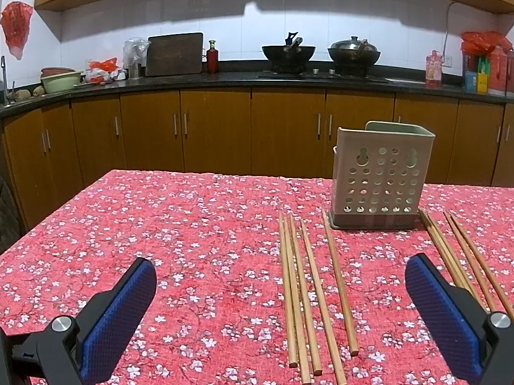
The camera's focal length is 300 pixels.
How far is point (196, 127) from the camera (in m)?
1.539
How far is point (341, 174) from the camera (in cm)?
38.8
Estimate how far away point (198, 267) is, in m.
0.326
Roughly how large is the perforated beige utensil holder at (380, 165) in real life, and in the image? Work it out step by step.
Physical size ≈ 15.6 cm
Edges: (378, 229), (386, 122)
Size in pixels = sqrt((386 - 378)^2 + (229 - 122)^2) = 107 px
